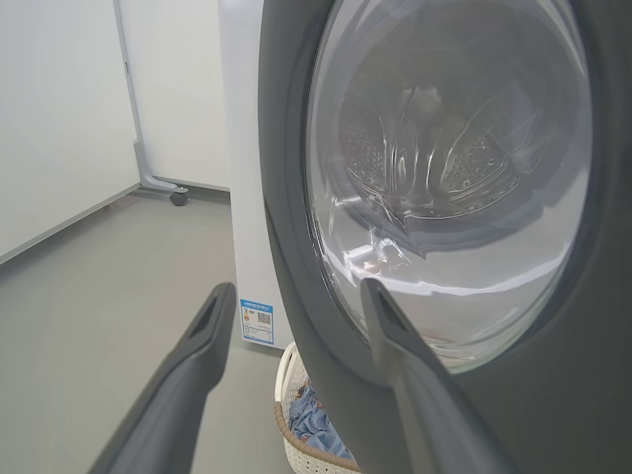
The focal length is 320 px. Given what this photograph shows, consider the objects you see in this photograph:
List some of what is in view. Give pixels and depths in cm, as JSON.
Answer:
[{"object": "blue sticker", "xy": [257, 321], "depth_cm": 61.2}]

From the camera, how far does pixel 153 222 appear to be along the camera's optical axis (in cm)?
107.6

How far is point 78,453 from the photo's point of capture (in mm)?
450

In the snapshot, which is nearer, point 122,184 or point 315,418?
point 315,418

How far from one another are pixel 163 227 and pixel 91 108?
0.403 metres

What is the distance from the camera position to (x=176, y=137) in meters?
1.092

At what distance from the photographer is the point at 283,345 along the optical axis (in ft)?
2.065

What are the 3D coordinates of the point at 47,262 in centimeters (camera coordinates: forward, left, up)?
(83.2, 74.6, -6.9)

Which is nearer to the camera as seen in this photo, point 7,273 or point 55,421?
point 55,421

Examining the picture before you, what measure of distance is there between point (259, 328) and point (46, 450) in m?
0.390

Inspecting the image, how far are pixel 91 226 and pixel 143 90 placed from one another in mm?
481

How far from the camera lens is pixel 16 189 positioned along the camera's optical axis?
2.382 ft

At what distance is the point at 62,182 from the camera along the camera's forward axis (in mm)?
848

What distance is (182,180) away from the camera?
116.8cm

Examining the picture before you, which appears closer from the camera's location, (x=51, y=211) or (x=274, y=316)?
(x=274, y=316)

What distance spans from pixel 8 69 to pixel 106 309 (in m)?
0.590

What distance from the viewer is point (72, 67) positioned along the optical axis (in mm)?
822

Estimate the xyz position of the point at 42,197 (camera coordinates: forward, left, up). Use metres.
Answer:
(0.798, 0.724, 0.108)
